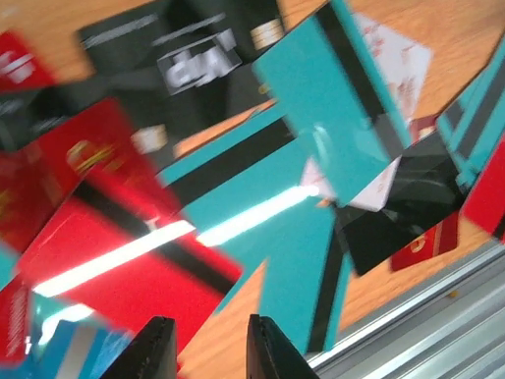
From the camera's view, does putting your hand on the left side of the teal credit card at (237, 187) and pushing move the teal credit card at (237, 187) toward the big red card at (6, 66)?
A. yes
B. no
B. no
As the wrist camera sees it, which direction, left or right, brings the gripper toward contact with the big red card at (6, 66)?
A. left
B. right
A. left
